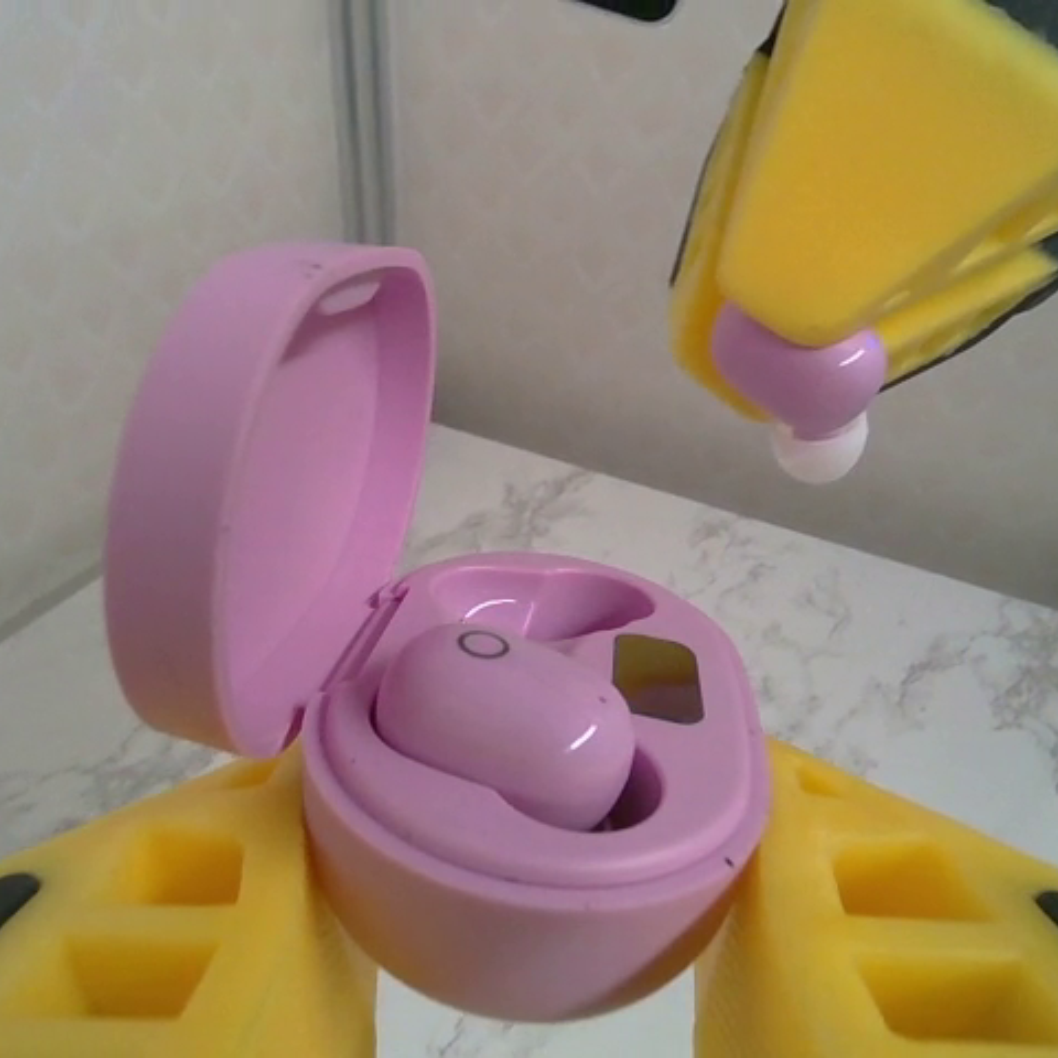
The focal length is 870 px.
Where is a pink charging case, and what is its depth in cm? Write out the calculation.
Location: (210, 585)
Edges: (162, 340), (676, 976)
Size in pixels = sqrt((676 - 162)^2 + (976 - 340)^2) = 818 px
Real size: about 6.2 cm
Depth = focal length * real size / size in pixels = 870 * 6.2 / 818 = 6.6 cm
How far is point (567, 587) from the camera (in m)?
0.105
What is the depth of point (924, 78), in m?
0.086
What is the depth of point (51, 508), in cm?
58.1
